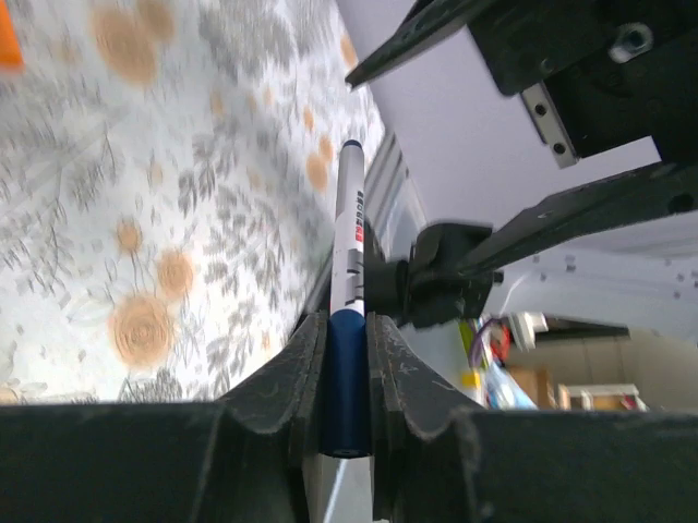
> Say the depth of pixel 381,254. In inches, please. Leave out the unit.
22.4
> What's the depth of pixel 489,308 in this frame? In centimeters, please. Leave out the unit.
41.0
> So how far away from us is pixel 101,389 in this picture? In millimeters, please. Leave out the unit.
240
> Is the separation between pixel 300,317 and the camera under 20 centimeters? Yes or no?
no
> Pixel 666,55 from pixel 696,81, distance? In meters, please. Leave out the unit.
0.014
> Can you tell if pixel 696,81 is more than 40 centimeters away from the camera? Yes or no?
no
